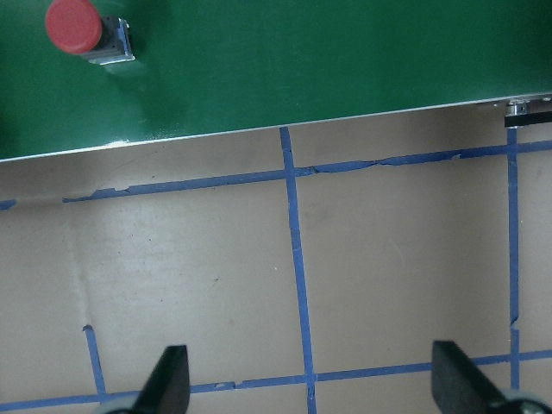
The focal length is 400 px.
Which way and how far, horizontally and vertically, to line the fingers up with the red cap at <73, 21> (centimetres)? Roughly is fine. Count right and down as positive. Answer: (-16, -18)
how far is the red cap at <73, 21> in front of gripper along the direction its pointing
In centimetres, please. Roughly is fine. Answer: 14
